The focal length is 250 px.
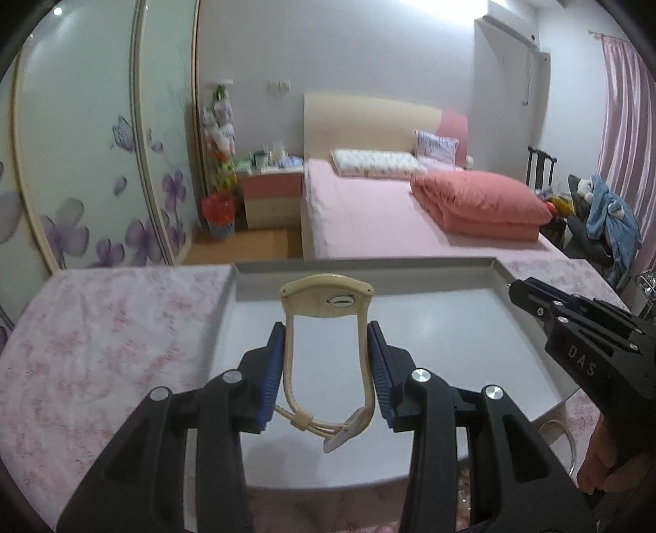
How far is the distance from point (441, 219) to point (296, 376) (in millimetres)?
1124

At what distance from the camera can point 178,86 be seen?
116.5cm

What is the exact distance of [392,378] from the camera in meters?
0.075

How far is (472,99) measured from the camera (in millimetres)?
1667

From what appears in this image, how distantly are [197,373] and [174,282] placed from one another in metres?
0.141

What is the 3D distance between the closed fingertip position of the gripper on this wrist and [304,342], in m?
0.093

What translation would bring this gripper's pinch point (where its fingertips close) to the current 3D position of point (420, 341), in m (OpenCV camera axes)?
(0.087, 0.034, 0.086)

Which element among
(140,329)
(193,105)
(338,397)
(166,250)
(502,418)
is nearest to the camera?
(502,418)

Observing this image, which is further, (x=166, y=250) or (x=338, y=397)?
(x=166, y=250)

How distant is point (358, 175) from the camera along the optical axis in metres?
1.580

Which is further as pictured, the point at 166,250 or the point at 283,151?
the point at 283,151

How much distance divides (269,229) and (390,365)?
188.0cm

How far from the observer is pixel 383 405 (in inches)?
2.98

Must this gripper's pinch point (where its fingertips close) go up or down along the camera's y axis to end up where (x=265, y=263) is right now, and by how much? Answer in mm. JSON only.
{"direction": "up", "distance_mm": 39}

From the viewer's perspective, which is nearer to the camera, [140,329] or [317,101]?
[140,329]

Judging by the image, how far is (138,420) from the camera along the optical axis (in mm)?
47

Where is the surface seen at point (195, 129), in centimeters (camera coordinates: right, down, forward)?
(-104.2, -109.5, 158.2)

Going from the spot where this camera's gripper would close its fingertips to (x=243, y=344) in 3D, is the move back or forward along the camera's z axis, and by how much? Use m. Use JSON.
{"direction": "forward", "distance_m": 0.079}

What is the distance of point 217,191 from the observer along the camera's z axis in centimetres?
180.5

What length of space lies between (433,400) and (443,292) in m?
0.235

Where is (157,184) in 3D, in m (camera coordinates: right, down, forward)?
(-0.990, -0.485, 1.167)

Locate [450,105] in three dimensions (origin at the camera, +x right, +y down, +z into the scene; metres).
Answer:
(1.108, -1.455, 1.713)

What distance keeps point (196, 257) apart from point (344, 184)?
1105 mm

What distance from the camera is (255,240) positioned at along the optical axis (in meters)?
1.753

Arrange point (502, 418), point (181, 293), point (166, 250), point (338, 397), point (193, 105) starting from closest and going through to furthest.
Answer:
point (502, 418) < point (338, 397) < point (181, 293) < point (166, 250) < point (193, 105)

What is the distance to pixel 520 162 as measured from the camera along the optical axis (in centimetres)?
203.8

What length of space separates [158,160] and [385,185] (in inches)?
55.19
